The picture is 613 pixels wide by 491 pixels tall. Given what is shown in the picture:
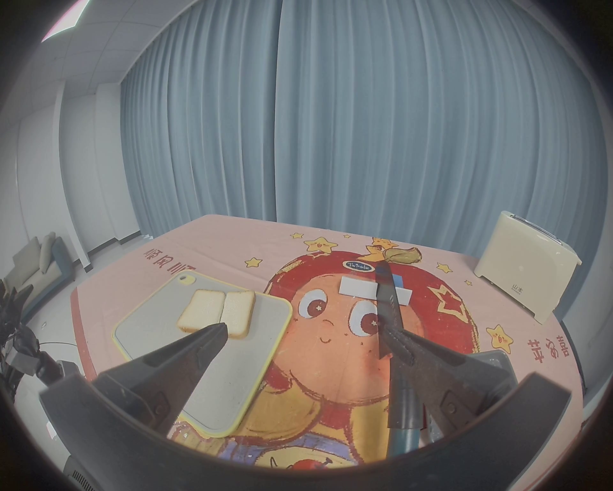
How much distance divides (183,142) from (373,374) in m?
1.839

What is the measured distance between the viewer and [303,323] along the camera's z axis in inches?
8.47

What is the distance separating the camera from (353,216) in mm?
947

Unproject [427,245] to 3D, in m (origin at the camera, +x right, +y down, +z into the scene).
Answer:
(0.730, -0.002, 0.864)

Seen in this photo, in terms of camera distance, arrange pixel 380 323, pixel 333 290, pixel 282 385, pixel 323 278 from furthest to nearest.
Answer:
pixel 323 278
pixel 333 290
pixel 380 323
pixel 282 385

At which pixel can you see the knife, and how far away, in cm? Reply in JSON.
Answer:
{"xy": [387, 301], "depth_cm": 19.3}

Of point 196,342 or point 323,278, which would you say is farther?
point 323,278

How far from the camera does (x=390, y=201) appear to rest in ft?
2.710

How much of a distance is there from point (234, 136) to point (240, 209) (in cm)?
53.7

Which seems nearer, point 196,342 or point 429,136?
point 196,342

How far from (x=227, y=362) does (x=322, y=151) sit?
971 mm

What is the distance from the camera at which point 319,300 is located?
25.2 centimetres

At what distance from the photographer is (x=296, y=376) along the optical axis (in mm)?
151

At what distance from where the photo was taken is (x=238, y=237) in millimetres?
445

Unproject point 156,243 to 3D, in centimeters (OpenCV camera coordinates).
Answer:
(-47.8, -0.8, 41.6)

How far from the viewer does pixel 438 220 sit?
780 mm

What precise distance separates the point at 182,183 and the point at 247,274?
5.367 feet

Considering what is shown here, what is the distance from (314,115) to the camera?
74.2 cm
